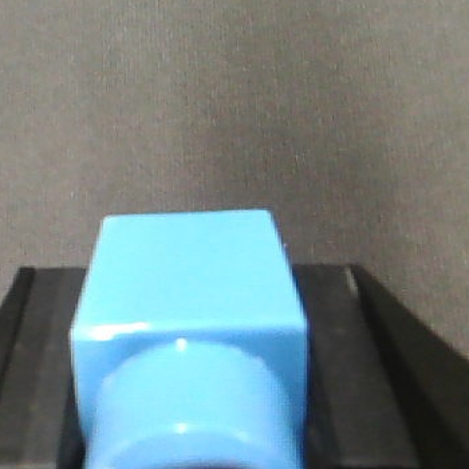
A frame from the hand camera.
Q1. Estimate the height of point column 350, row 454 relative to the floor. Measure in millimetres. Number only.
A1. 224

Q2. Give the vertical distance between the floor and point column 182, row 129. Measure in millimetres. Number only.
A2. 0

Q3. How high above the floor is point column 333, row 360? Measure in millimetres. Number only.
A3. 214

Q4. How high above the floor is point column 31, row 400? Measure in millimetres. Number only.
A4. 224

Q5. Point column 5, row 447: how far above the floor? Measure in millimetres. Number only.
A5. 230

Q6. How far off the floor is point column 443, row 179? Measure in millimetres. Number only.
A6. 0

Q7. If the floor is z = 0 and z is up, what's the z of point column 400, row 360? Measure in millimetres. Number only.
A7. 217

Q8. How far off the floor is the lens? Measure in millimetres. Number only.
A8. 308

